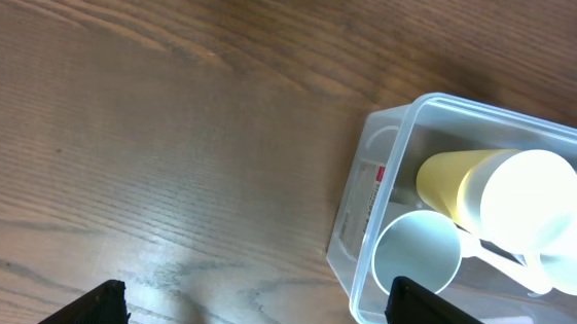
Only counting the approach direction, the yellow cup is forward of the fingertip plane by 19.4 centimetres.
The lateral move that lines the hand up with the yellow cup is 17.3 centimetres to the right.
